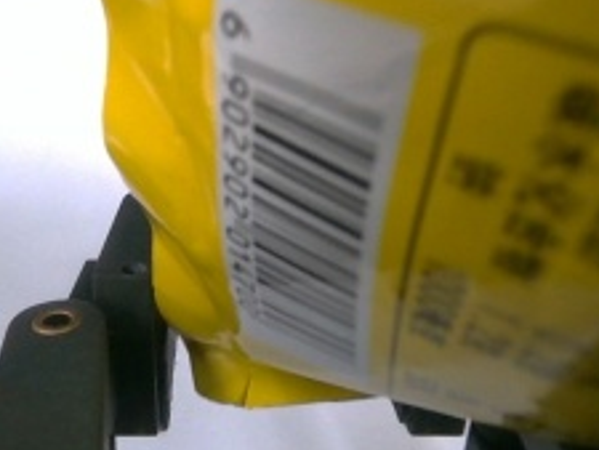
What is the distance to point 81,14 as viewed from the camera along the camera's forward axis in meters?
0.314

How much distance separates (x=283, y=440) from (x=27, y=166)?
158mm

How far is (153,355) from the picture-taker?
0.075m

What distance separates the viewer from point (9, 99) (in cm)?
26.6

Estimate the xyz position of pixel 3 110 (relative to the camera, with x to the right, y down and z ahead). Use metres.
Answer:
(-0.142, -0.055, 0.260)

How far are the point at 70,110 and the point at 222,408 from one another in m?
0.163

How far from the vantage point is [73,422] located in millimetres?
56

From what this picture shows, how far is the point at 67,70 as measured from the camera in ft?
0.922

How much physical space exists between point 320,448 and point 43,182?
0.153 metres

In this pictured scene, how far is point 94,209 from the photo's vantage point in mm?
226

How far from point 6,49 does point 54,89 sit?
5.0 centimetres

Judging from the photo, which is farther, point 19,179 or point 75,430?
point 19,179

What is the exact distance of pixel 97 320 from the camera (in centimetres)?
7.2

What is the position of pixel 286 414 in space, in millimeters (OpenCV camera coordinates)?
(-5, 57, 179)

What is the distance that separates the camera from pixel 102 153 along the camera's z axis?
0.245 meters
